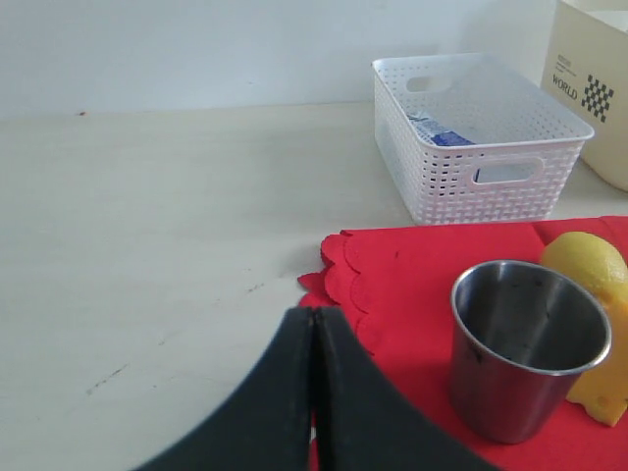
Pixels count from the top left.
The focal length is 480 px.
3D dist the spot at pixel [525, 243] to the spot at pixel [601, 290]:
4 inches.
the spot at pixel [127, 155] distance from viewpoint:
22 inches.
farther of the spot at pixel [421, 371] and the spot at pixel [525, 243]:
The spot at pixel [525, 243].
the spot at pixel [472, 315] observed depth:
11 inches.
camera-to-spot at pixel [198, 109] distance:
26 inches.
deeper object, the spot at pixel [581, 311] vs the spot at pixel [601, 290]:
The spot at pixel [601, 290].
